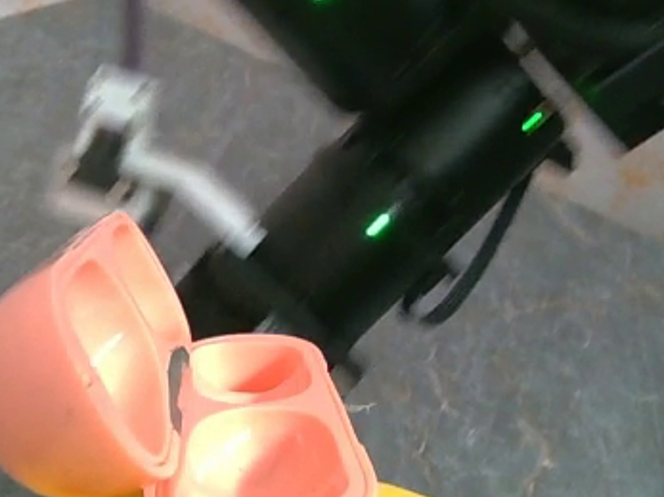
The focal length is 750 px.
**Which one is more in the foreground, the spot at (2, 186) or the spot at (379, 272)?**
The spot at (379, 272)

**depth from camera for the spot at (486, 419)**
474 mm

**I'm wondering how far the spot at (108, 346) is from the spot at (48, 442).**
15 mm

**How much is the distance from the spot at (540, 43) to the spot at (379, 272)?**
85 mm

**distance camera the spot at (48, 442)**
59 mm

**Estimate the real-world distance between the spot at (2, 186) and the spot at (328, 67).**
386 mm

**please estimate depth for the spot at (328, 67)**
220 mm

